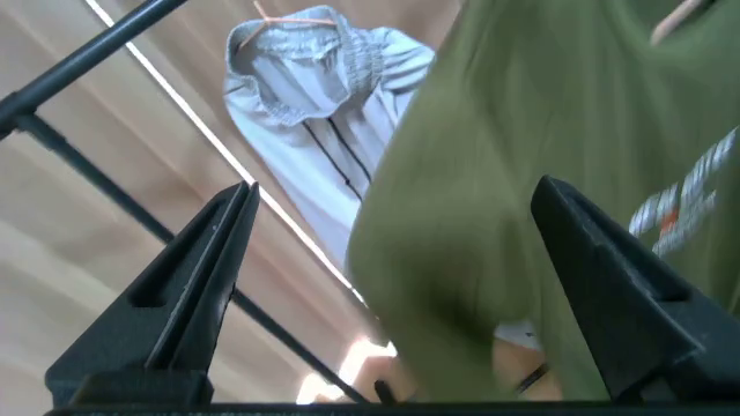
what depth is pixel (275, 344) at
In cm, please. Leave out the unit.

118.2

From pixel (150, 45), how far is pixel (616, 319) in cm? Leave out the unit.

80.2

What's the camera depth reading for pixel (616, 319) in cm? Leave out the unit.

10.6

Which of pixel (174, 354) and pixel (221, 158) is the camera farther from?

pixel (221, 158)

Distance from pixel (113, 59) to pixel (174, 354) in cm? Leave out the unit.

75.7

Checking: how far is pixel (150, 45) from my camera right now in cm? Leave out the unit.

67.8

